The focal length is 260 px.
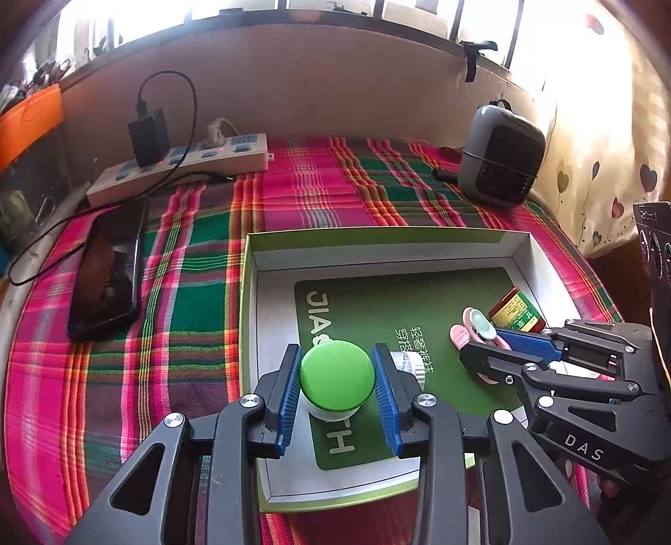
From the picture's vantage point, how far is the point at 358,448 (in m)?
0.11

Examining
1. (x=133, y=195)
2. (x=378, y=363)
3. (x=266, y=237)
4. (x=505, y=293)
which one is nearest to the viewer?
(x=378, y=363)

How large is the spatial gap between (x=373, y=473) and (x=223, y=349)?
107 millimetres

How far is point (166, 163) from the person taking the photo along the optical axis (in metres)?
0.24

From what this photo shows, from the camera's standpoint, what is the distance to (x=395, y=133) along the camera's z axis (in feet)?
1.26

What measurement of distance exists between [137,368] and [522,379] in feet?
0.71

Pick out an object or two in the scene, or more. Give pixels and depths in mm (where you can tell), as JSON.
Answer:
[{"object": "power strip", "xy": [180, 164], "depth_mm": 237}, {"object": "open green box", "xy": [377, 234], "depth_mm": 168}, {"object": "dark phone", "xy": [104, 276]}]

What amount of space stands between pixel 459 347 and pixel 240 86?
406mm

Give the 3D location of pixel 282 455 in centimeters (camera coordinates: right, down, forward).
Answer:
(-1.6, 5.3, 6.6)

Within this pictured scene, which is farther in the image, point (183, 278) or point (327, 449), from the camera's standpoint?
point (183, 278)

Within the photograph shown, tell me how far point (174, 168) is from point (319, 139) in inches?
8.75

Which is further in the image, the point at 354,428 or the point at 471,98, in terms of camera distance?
the point at 471,98

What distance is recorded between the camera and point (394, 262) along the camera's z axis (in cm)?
18.6

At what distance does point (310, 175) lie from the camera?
0.28 metres

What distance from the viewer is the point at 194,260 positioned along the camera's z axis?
6.93 inches

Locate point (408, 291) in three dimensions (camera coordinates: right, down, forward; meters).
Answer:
(0.052, 0.005, 0.179)

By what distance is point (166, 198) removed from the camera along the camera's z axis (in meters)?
0.23

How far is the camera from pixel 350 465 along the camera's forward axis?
105 mm
